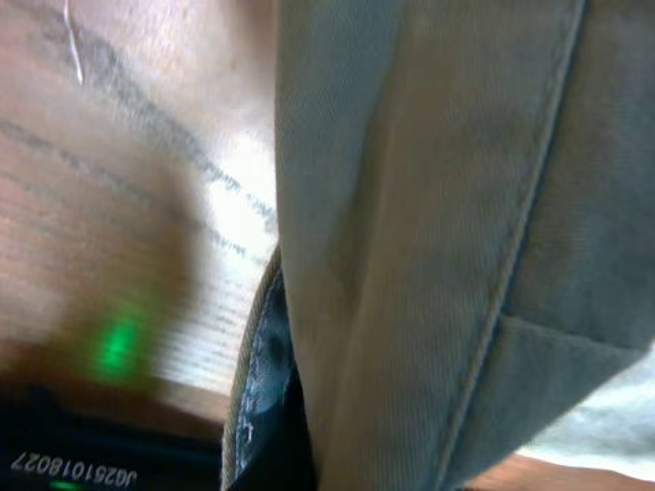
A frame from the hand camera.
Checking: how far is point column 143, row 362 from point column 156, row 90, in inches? ~4.3 inches
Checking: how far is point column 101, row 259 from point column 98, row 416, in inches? ~2.8 inches
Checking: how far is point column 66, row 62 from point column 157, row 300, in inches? ~3.1 inches
